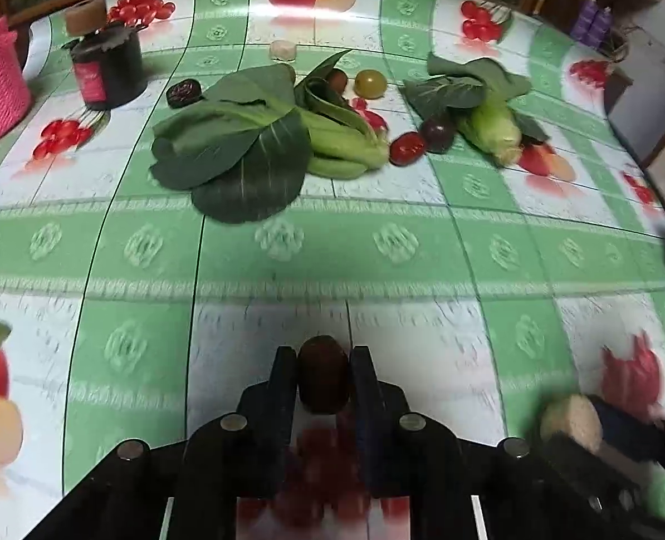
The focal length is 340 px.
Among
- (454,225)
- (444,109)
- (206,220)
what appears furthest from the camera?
(444,109)

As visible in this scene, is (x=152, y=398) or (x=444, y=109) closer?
(x=152, y=398)

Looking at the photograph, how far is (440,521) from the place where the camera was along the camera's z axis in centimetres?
4.7

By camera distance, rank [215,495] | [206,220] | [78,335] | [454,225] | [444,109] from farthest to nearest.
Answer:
[444,109]
[454,225]
[206,220]
[78,335]
[215,495]

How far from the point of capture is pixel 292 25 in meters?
0.28

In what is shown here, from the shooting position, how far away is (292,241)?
0.538 ft

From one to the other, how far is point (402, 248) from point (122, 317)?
139 mm

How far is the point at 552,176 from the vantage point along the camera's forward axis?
238mm

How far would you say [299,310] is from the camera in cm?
14.7

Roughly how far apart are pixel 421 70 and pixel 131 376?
0.34m

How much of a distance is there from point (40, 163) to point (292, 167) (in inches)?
7.36

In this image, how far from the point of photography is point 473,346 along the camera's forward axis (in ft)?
0.49

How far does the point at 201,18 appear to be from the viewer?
264mm

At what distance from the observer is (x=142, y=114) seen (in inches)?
8.02

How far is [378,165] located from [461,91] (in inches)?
3.82

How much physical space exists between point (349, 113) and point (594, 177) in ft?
0.86

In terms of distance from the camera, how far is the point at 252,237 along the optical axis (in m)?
0.16

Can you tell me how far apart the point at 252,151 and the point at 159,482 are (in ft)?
0.47

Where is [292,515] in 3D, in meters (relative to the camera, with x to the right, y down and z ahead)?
(-0.014, 0.091, 0.104)

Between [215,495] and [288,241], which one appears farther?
[288,241]

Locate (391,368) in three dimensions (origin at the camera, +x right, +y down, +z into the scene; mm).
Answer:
(25, 41, 139)

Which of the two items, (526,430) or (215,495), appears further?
(526,430)

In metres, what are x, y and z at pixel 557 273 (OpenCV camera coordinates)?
(0.141, 0.002, 0.183)
